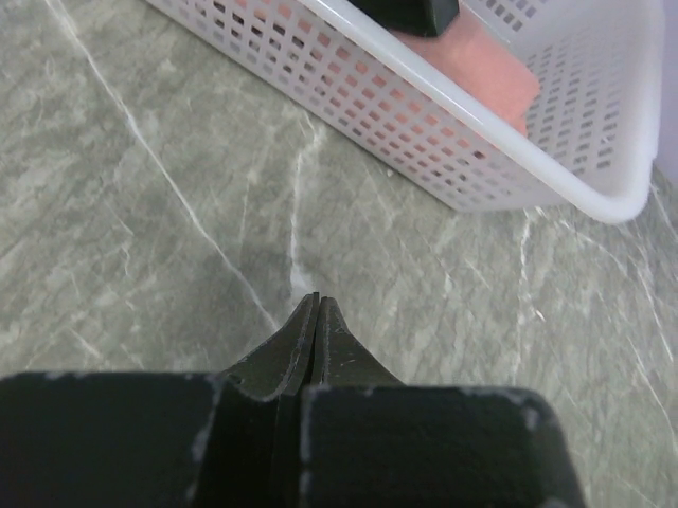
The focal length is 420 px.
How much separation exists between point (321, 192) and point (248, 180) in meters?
0.04

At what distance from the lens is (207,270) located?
215mm

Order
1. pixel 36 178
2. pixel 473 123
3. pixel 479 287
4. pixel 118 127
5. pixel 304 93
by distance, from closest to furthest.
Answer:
1. pixel 473 123
2. pixel 36 178
3. pixel 118 127
4. pixel 304 93
5. pixel 479 287

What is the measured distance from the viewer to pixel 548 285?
0.32m

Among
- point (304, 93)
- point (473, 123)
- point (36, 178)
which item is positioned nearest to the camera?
point (473, 123)

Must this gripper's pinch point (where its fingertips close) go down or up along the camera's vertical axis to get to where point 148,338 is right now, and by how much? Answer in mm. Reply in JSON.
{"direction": "down", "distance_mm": 21}

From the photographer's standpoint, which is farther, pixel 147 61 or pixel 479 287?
pixel 479 287

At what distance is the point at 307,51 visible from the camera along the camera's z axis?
0.665 ft

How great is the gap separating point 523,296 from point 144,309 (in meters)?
0.25

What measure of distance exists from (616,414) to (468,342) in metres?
0.14

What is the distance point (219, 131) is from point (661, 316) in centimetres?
39.9

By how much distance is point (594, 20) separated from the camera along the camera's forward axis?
309 mm

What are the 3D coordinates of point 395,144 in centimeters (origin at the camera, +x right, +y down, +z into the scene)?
(3.4, -6.5, 24.1)

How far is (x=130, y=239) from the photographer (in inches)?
8.01

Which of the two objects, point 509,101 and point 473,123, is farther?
point 509,101

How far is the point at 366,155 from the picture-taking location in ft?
0.91

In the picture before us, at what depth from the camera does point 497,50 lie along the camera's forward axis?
245 millimetres

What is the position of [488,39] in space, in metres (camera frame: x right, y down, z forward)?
(0.090, -0.129, 0.244)

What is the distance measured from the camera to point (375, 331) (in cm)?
24.5

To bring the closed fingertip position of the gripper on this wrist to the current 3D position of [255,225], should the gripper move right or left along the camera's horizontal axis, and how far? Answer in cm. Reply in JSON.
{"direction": "left", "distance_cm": 4.0}

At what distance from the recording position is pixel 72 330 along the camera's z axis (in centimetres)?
18.4

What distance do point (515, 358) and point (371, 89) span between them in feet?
0.66

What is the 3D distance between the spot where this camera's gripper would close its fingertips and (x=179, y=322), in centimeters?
9.0

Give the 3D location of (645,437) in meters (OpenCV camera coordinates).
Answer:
(0.237, 0.139, 0.316)

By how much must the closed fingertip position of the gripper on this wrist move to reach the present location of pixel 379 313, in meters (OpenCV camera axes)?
(0.031, 0.017, 0.100)

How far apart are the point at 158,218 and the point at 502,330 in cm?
23.0

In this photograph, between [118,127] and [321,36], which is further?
[118,127]
